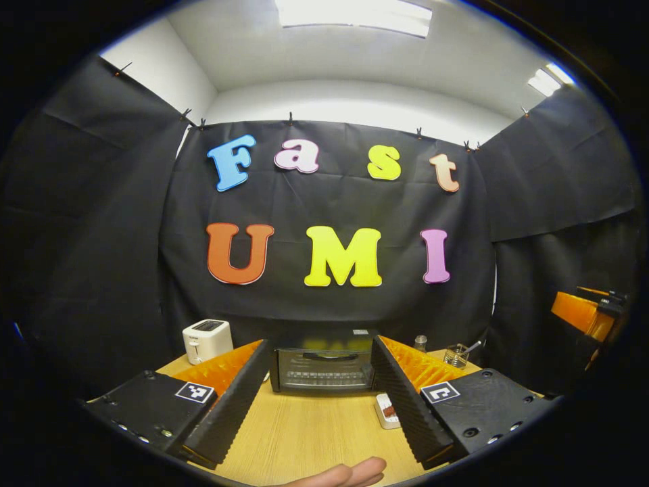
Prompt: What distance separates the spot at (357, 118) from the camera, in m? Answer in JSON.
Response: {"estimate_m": 1.075}

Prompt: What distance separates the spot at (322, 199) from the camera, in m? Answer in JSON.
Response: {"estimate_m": 0.942}

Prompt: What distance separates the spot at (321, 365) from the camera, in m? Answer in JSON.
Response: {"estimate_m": 0.463}

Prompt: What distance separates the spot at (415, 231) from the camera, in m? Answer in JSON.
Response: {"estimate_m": 0.917}

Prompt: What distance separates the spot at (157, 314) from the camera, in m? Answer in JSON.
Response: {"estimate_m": 0.668}

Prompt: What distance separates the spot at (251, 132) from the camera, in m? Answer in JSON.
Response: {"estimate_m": 0.960}

